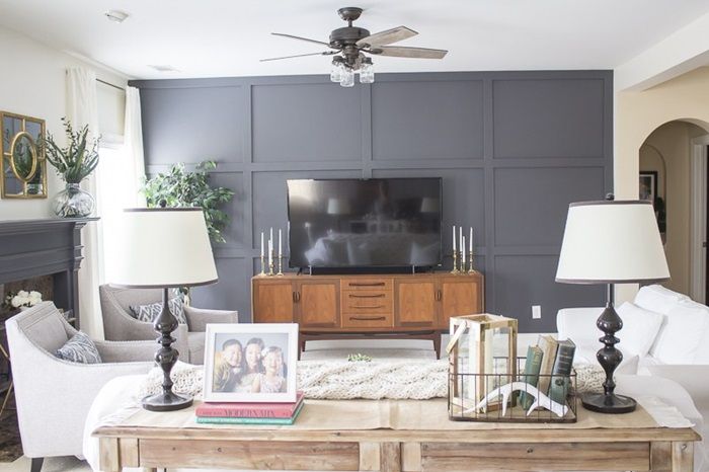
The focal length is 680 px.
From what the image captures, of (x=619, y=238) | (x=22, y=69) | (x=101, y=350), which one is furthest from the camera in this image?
(x=22, y=69)

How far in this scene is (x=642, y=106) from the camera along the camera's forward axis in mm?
6547

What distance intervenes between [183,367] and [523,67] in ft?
16.3

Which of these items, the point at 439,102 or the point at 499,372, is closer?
the point at 499,372

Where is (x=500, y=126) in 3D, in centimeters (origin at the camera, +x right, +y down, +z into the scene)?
(142, -107, 664)

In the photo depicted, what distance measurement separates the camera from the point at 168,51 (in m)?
5.48

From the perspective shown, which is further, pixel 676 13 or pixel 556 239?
pixel 556 239

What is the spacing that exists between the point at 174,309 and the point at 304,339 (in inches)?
58.4

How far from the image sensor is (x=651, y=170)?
26.7 ft

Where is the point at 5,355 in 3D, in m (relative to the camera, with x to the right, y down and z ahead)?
(-2.11, 0.72, 4.14)

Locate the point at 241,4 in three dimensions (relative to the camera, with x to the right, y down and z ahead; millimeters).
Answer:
(-698, -1431, 4227)

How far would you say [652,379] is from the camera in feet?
7.79

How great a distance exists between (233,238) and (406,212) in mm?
1737

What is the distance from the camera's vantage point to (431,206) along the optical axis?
21.0 ft

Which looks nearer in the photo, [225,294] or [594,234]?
[594,234]

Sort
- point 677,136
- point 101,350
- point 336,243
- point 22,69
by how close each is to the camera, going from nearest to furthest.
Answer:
point 101,350, point 22,69, point 336,243, point 677,136

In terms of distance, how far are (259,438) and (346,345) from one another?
486cm

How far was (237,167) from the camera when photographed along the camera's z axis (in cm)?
671

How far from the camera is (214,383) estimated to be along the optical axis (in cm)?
199

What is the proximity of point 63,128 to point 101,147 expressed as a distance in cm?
79

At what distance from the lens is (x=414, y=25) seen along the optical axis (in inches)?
191

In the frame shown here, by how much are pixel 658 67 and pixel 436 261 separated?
249 centimetres

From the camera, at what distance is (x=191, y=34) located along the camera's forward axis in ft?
16.3
